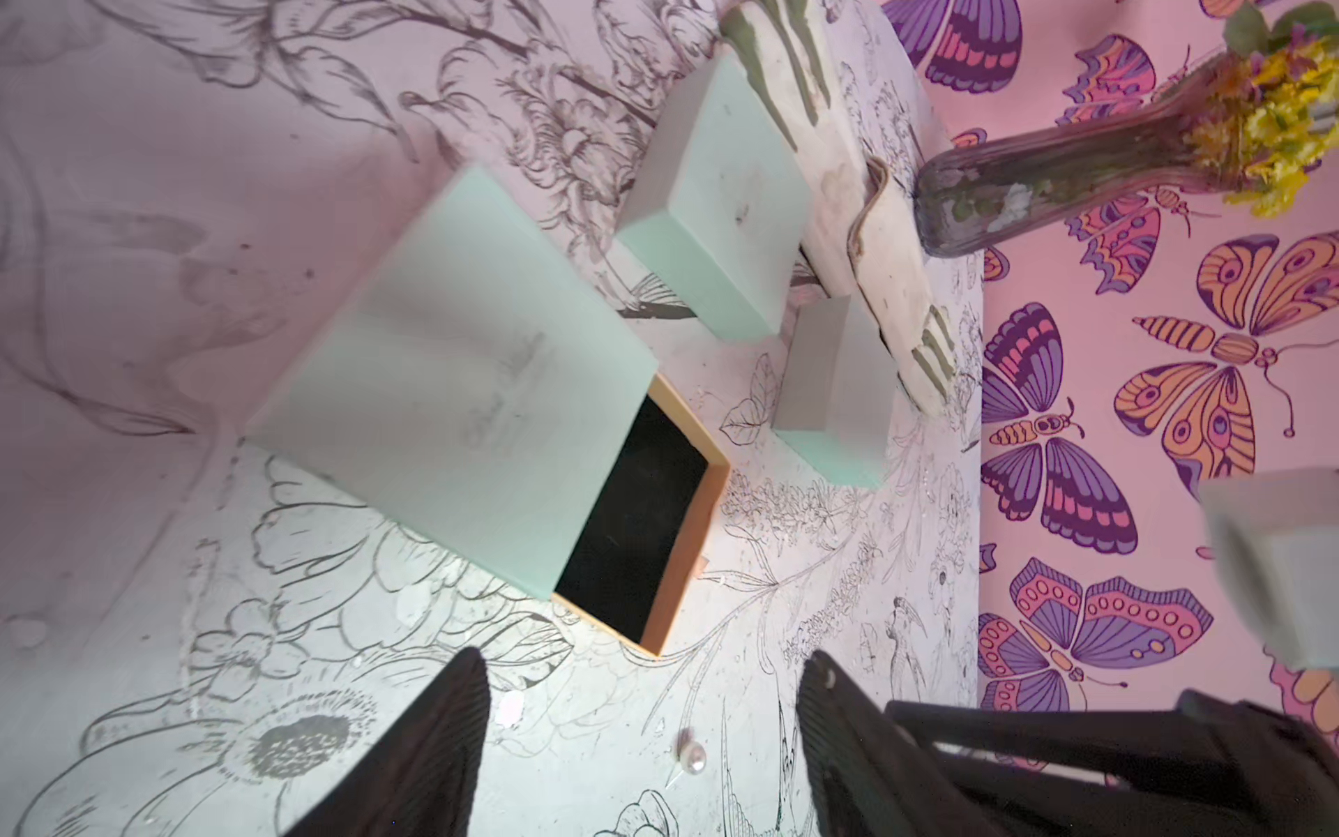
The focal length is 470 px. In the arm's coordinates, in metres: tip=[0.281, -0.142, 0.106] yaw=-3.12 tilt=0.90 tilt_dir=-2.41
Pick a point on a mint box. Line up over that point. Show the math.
Mint box: at (448, 406)
Spot straight below the gripper: (454, 580)
Gap right in the picture ≈ -0.018 m
Gap up in the picture ≈ 0.054 m
Picture right, in the arm's axes = (cos(yaw), sin(yaw)) = (cos(-3.12), sin(-3.12)) = (-1.000, -0.022)
Picture up, in the arm's axes = (-sin(yaw), cos(yaw)) = (0.022, -1.000)
Move = gap right * picture right + gap up * picture up = -0.018 * (-1.000, -0.022) + 0.054 * (0.022, -1.000) = (0.019, -0.054) m
Goal = tip + move = (0.281, -0.142) + (0.019, -0.054) = (0.300, -0.196) m
Length of the move = sqrt(0.019^2 + (-0.054)^2) = 0.057 m
Lined up before the move (within 0.02 m)? 0.057 >= 0.02, so no
